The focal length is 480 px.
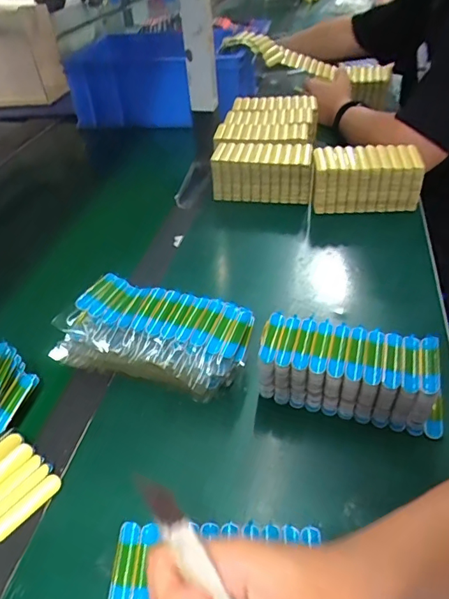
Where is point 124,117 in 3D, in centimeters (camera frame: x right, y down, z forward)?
(-21.7, -39.5, 104.0)

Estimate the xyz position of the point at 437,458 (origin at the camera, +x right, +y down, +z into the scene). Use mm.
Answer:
(189, 141, 424)

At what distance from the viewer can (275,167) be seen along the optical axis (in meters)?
0.740

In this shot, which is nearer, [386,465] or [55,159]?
[386,465]

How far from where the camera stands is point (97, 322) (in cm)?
46.0

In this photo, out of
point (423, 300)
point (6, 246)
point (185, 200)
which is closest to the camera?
point (423, 300)

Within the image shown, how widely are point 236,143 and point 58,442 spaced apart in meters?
0.547

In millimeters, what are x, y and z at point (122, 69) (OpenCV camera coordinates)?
(-210, -471, 980)

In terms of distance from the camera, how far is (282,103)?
0.881m

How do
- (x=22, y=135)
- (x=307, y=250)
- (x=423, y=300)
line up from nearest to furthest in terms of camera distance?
1. (x=423, y=300)
2. (x=307, y=250)
3. (x=22, y=135)

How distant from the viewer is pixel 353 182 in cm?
71.1

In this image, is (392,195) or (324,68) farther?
(324,68)

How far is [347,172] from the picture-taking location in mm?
698

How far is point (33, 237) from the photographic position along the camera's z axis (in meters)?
1.472

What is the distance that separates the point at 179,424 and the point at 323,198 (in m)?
0.431

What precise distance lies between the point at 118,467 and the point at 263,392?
0.490 feet

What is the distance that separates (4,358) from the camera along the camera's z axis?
0.447 meters

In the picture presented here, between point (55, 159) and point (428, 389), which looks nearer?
point (428, 389)

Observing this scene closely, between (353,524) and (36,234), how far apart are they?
1.337m

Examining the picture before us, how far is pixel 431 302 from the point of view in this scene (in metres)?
0.617

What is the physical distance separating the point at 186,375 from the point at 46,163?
1.056 meters

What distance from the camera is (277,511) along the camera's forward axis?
0.385 metres

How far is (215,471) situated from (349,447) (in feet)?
0.407
